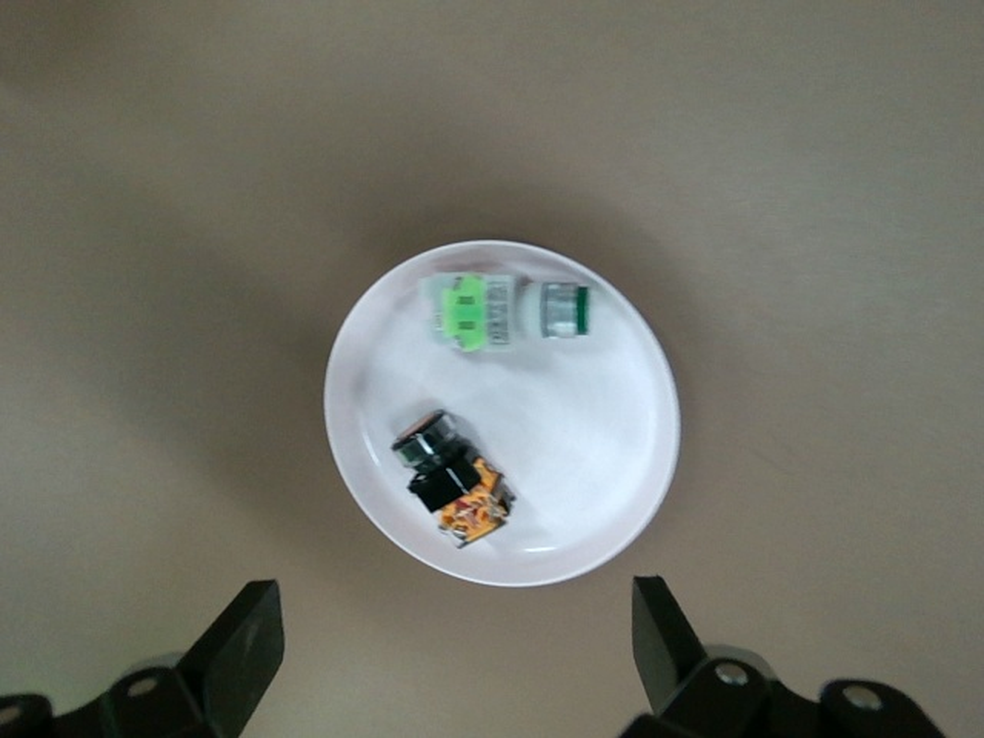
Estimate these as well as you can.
Quick check: fingertips to the plate at (x=575, y=415), along the approach axis, how far (centimeters)? About 14.6cm.
Up-down offset from the TCP line to the plate at (x=575, y=415), per the wrist camera (centimeters)? Go 2.0cm up.
Is the plate at (x=575, y=415) positioned to the left or right of the gripper in this frame? From what I can see, right.
